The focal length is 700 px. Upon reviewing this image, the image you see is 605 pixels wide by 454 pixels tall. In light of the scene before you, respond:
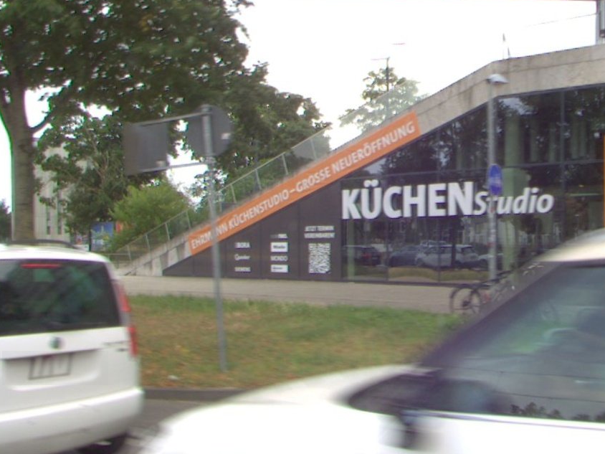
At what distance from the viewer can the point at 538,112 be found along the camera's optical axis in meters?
28.0

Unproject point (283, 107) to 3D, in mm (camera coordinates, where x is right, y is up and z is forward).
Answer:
(-290, 2063, 13047)

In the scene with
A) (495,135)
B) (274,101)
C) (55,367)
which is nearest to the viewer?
(55,367)

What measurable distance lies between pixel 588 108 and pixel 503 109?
11.9ft

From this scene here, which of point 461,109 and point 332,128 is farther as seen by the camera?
point 332,128

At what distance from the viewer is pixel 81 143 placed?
74538 millimetres

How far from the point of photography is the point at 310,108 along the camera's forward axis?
42.9 ft

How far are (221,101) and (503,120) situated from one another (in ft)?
69.5

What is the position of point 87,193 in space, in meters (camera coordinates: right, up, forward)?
(-20.41, 3.10, 73.07)

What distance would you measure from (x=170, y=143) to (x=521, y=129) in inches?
959

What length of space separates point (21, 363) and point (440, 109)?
58.6ft

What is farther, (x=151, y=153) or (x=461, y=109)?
(x=461, y=109)

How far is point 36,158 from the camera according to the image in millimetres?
10676

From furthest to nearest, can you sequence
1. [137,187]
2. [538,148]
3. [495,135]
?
[137,187] > [495,135] > [538,148]

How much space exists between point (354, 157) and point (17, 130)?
1411 centimetres

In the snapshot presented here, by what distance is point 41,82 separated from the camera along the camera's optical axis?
11.1 m

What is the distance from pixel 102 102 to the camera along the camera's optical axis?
13.0 meters

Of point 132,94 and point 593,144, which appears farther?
point 593,144

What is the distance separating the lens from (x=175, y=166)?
8635mm

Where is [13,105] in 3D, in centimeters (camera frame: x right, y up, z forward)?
(-390, 160, 1057)

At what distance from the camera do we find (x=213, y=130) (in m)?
8.60

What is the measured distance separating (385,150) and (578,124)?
9.73 m

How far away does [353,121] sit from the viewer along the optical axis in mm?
60585
